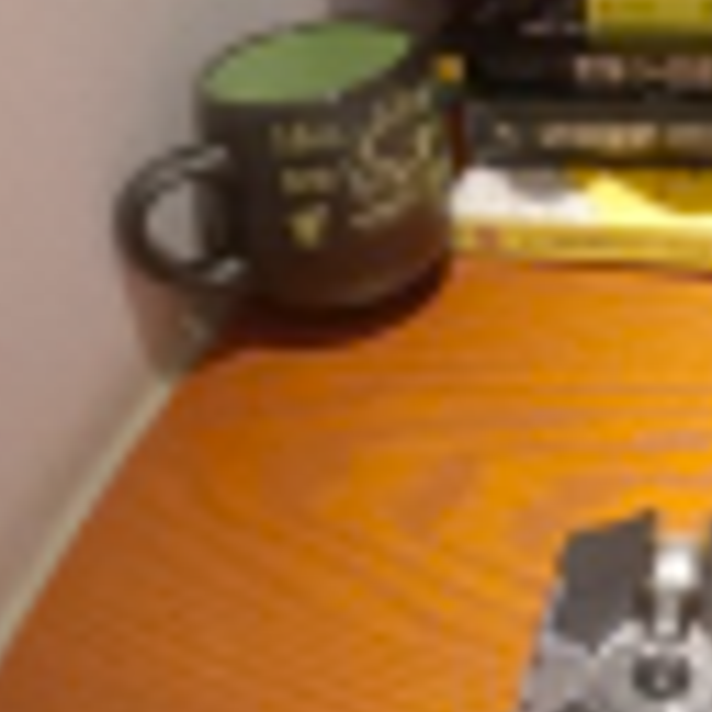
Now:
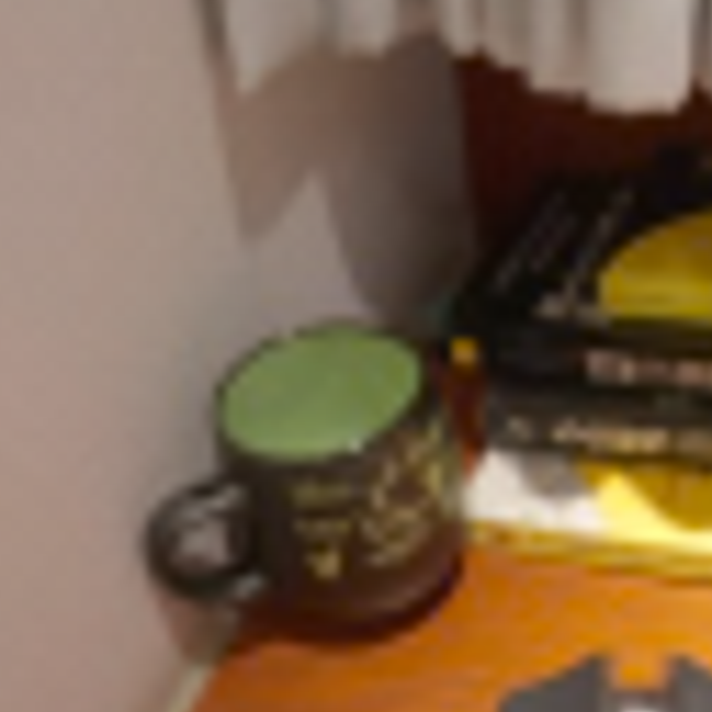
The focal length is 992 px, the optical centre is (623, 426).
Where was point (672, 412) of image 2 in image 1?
[661, 109]
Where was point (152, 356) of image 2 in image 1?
[141, 25]
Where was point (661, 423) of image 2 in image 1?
[650, 118]
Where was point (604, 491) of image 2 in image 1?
[594, 189]
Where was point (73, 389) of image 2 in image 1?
[63, 30]
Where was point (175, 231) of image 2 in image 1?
out of view
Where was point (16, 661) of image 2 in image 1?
out of view
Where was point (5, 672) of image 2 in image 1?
out of view
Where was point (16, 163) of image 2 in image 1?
out of view
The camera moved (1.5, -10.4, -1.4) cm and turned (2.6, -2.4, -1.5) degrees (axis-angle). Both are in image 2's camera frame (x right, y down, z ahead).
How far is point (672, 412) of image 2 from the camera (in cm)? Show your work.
In image 1: (661, 109)
Lens distortion: too large to triangulate
Depth ≈ 40.3 cm
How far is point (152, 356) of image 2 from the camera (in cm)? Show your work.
In image 1: (141, 25)
Lens distortion: too large to triangulate
Depth ≈ 31.9 cm
